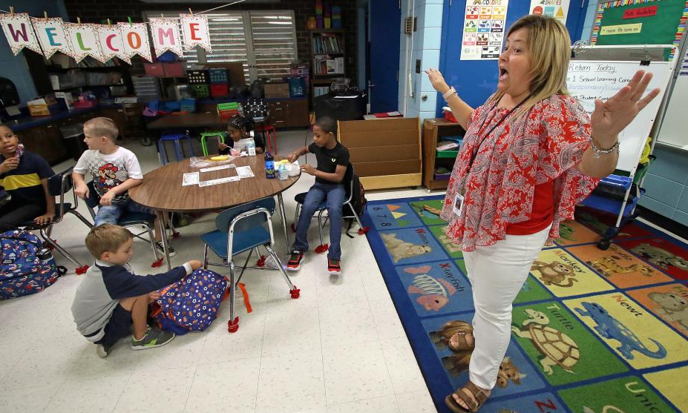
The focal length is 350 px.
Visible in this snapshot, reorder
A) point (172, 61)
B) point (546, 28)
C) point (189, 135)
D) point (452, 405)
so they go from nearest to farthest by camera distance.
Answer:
point (546, 28)
point (452, 405)
point (189, 135)
point (172, 61)

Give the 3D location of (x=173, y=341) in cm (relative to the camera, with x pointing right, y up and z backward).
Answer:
(-98, -78, -202)

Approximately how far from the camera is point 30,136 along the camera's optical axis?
14.8 ft

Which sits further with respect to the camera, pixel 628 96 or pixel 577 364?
pixel 577 364

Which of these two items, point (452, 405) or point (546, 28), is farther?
point (452, 405)

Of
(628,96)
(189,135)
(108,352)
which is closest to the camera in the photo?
(628,96)

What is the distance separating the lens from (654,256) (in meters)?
2.59

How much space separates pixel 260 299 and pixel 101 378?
90 cm

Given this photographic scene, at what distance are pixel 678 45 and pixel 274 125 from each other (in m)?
5.71

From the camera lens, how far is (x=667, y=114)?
9.46ft

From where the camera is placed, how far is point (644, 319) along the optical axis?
79.3 inches

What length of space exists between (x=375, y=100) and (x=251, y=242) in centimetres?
394

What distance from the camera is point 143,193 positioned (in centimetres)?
232

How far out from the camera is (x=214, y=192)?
2279mm

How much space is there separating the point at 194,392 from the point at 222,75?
5.93 metres

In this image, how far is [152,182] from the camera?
2539 mm

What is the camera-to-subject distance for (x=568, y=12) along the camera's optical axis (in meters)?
3.59

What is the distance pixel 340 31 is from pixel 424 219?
483 cm

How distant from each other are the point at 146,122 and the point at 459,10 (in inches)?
214

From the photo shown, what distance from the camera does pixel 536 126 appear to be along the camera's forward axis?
3.36 ft

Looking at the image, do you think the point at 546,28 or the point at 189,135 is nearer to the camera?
the point at 546,28

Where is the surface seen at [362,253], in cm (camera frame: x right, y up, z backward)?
(15, -38, -278)

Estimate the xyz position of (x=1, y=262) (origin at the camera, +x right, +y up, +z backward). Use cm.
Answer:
(-225, -37, -231)
